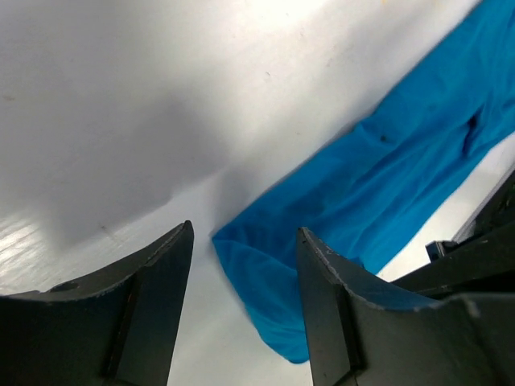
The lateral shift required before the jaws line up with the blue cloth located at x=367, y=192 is 9.6 centimeters right.
